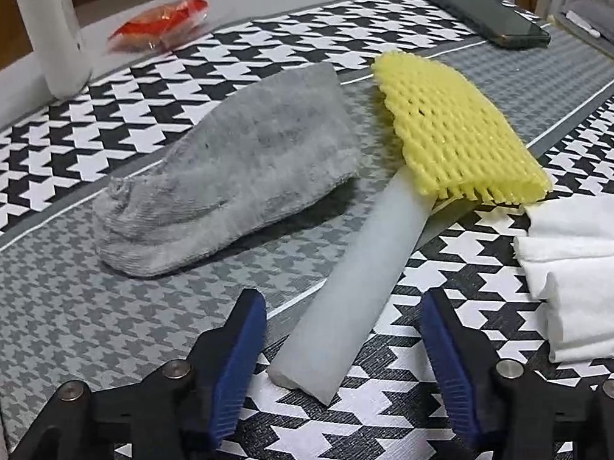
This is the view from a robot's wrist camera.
I'd like to know the width of the white foam strip. Answer in millimetres. Number only. -> 23
Distance of the grey sock from the lens (millimetres)? Number only. -> 159
Tell me how far it is between the dark phone at (482, 11) and the white foam strip at (360, 288). Answer in millimetres. Number only. -> 315
